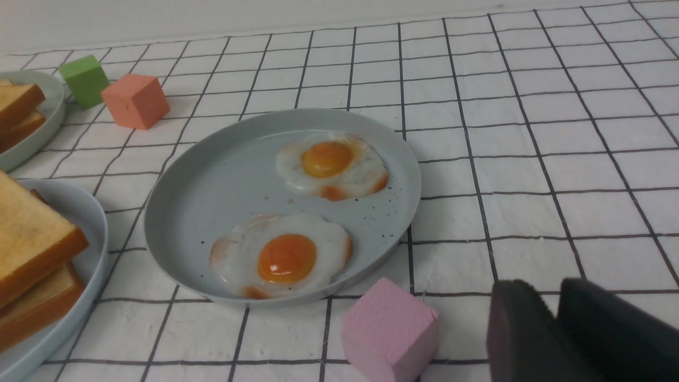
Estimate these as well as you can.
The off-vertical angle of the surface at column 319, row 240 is 88 deg.
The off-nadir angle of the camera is 48 deg.
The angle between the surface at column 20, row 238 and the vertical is 87 deg.
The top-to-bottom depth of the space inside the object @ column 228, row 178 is 16 mm.
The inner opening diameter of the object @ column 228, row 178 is 179 mm.
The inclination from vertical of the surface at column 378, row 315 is 88 deg.
